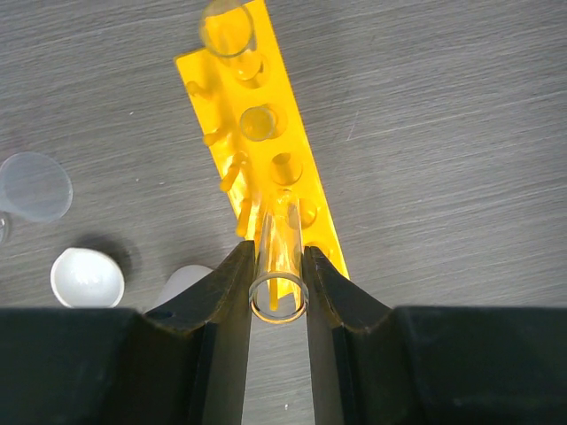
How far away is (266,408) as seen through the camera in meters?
0.388

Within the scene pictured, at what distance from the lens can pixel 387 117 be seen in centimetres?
30.7

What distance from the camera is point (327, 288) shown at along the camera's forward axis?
0.094 metres

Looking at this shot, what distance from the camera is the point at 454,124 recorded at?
0.312 m

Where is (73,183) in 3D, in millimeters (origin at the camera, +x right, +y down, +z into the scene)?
(-188, -25, 307)

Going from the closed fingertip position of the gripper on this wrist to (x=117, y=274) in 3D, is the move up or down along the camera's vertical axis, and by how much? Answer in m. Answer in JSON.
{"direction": "down", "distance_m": 0.039}

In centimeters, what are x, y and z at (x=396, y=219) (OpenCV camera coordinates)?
(10.7, 0.7, 33.4)

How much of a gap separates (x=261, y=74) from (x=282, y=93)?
16 mm

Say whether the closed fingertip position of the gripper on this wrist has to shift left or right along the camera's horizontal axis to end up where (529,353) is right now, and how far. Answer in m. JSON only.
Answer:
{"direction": "right", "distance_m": 0.025}

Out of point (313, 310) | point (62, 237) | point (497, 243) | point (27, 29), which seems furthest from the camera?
point (497, 243)

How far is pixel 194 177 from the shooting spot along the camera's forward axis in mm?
312

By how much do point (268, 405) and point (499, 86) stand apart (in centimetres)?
39.9

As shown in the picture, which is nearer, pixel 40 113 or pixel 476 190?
pixel 40 113

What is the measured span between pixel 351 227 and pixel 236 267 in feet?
0.775

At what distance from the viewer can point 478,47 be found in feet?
0.967

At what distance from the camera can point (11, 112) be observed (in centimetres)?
28.8

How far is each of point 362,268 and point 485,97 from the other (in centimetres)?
19.2

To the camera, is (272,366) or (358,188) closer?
(358,188)

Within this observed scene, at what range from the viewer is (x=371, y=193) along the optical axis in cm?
32.5

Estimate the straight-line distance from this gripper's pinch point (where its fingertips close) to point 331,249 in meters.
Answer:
0.094

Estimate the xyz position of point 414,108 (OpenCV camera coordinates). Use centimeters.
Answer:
(11.5, -9.2, 30.6)

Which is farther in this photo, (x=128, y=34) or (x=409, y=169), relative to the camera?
(x=409, y=169)

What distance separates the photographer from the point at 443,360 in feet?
0.101

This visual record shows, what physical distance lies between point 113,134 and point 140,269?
12.8 cm

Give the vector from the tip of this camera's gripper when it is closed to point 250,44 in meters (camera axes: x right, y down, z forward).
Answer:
(-0.016, -0.111, 0.042)

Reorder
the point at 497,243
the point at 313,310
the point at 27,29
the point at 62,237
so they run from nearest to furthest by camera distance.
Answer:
1. the point at 313,310
2. the point at 27,29
3. the point at 62,237
4. the point at 497,243

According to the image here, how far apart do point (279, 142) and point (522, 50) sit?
24.4 centimetres
